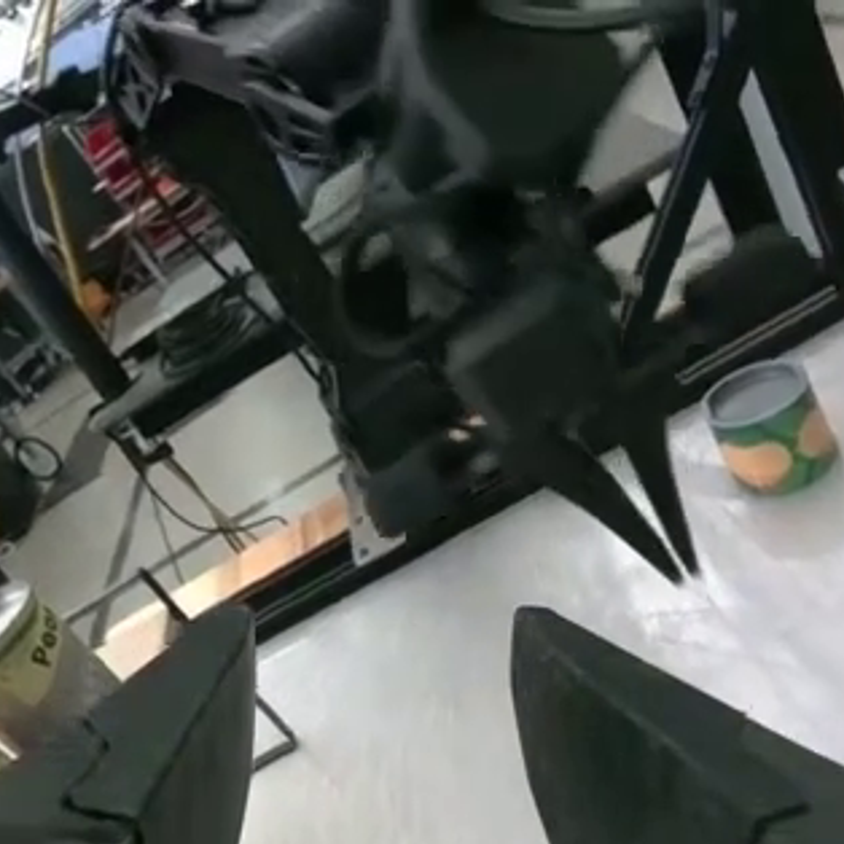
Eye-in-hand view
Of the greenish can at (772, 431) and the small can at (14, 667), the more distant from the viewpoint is the greenish can.
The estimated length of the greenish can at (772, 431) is 0.083 m.
